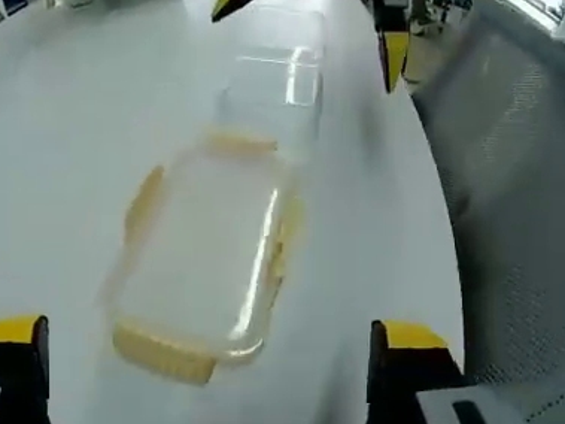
Can you tell how far the spot at pixel (148, 305) is from the camera?
approximately 187 millimeters
closer to camera: the spot at pixel (152, 100) or the spot at pixel (442, 263)?
the spot at pixel (442, 263)
Tell me how far into the scene the spot at pixel (40, 175) sits, measured from the camera.
approximately 239 millimeters
distance camera the spot at pixel (458, 348)
approximately 189 millimeters
Of the spot at pixel (433, 14) and the spot at pixel (46, 224), is the latter farther from the camera? Return a boolean.
false
What's the straight distance from the spot at pixel (40, 175) over to the spot at pixel (458, 348)?
approximately 390 millimeters
